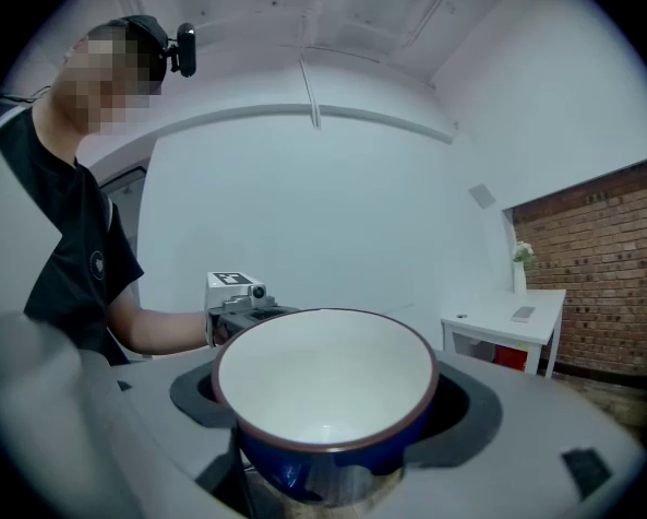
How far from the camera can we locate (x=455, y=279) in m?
0.88

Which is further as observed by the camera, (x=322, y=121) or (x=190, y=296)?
(x=322, y=121)

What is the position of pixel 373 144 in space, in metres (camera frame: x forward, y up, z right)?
(0.863, 0.705, 0.303)

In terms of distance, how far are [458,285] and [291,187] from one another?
3.816 ft

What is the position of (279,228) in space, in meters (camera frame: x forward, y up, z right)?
(0.710, 0.135, -0.193)

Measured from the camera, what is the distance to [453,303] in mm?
859

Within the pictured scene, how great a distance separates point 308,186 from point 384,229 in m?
0.44

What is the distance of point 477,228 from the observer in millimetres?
975

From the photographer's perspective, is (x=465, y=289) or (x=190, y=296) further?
(x=465, y=289)

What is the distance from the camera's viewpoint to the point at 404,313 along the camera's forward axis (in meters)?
0.78

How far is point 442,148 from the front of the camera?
100.1cm

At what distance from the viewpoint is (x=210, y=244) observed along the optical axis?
2.114 feet

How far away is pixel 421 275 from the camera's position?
0.82 meters

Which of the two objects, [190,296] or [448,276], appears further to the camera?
[448,276]

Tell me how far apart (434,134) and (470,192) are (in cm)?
55.6

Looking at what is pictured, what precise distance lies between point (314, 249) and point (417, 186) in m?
0.76

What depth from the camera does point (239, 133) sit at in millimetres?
714

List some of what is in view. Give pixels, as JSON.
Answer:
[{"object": "cup", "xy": [323, 361]}]
